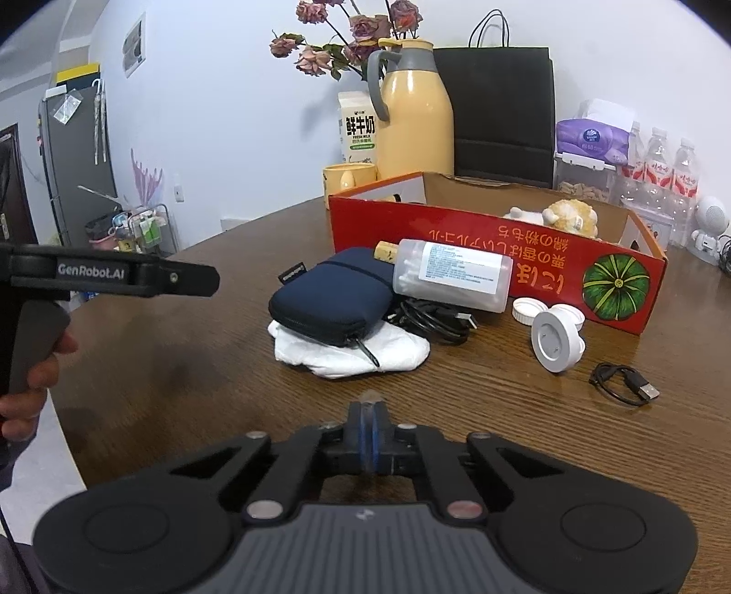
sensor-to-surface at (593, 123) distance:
396 mm
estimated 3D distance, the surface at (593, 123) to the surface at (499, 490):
616 mm
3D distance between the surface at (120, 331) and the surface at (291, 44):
714 mm
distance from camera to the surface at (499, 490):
64 mm
